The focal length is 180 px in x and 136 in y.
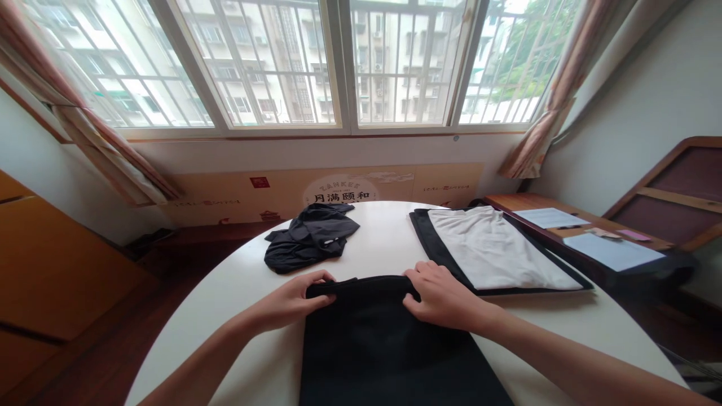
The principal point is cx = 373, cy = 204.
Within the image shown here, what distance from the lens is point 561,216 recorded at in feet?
3.454

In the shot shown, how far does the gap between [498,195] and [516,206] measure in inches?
9.95

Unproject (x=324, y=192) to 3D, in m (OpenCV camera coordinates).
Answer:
(-0.376, -0.119, 1.377)

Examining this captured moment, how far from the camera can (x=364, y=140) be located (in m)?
1.214

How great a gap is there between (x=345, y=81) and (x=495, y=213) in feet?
3.913

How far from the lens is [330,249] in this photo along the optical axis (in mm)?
438

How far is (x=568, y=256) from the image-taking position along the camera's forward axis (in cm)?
80.4

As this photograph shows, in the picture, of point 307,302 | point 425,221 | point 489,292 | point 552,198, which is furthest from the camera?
point 552,198

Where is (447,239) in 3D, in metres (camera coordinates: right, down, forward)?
(0.184, 0.117, 0.449)

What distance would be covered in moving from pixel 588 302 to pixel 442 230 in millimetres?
288

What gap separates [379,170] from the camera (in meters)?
1.354

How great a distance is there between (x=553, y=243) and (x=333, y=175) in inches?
53.23

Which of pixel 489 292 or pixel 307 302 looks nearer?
pixel 307 302

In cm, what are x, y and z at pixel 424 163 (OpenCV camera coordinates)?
(39.0, -41.4, 137.8)

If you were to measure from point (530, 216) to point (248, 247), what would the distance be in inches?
54.70

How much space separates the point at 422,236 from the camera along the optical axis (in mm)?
475

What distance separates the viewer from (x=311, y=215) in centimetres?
59.4

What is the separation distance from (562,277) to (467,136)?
133.0cm

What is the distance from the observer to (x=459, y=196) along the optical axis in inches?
64.28

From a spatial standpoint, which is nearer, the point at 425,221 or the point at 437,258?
the point at 437,258

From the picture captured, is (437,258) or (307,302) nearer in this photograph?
(307,302)

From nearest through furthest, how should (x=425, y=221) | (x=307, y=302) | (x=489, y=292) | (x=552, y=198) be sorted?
(x=307, y=302) < (x=489, y=292) < (x=425, y=221) < (x=552, y=198)

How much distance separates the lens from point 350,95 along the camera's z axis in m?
1.059
